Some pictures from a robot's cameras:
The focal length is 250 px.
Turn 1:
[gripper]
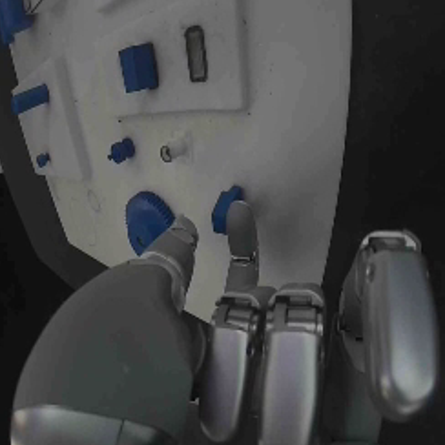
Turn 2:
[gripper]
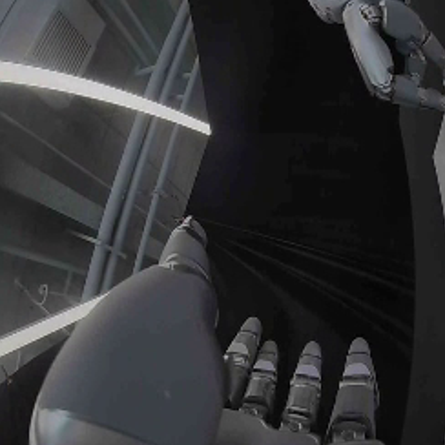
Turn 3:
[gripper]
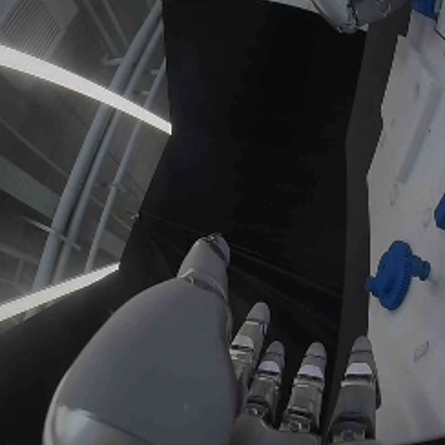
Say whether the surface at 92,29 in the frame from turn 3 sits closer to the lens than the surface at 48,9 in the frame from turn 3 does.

no

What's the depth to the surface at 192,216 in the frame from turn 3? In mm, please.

About 1531 millimetres from the camera.

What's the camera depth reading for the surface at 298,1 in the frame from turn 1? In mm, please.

Maybe 93 millimetres.

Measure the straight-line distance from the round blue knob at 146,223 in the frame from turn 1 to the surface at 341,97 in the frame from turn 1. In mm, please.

Around 142 millimetres.

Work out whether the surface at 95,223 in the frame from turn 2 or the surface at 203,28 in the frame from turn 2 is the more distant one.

Farther: the surface at 95,223 in the frame from turn 2

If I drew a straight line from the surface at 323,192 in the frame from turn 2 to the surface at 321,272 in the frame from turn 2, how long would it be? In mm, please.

Roughly 384 millimetres in a straight line.

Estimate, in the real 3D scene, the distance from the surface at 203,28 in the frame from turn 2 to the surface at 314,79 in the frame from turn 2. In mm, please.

About 724 millimetres apart.

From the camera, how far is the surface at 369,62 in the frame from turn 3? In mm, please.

About 480 millimetres from the camera.

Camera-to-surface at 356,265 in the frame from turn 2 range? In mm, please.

I'd estimate 1110 millimetres.

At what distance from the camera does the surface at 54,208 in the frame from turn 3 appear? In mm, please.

The surface at 54,208 in the frame from turn 3 sits about 2095 millimetres away.

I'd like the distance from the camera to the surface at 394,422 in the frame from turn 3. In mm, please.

Approximately 144 millimetres.

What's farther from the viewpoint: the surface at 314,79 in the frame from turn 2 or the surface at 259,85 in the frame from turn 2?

the surface at 259,85 in the frame from turn 2

